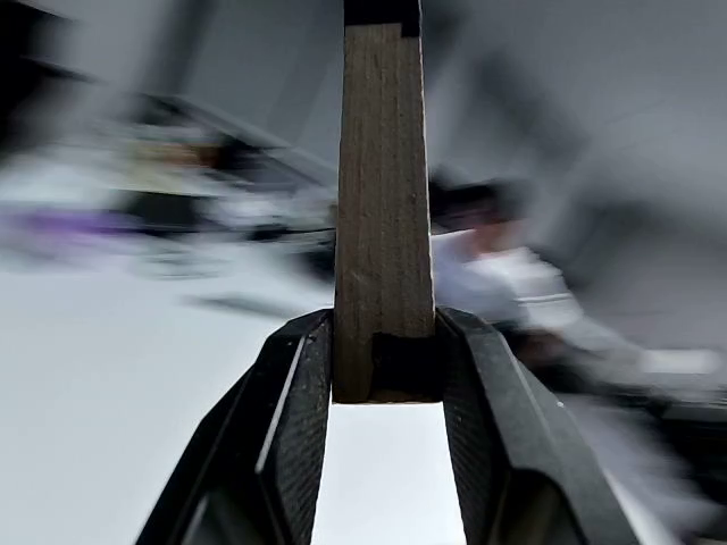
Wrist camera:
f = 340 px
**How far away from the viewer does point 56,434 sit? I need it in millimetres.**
265

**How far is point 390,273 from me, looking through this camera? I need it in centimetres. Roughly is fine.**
9

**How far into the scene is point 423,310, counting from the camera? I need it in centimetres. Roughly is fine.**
9

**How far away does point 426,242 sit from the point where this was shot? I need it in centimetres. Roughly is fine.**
10

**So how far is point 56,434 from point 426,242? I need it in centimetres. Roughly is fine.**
34

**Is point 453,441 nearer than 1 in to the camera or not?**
No

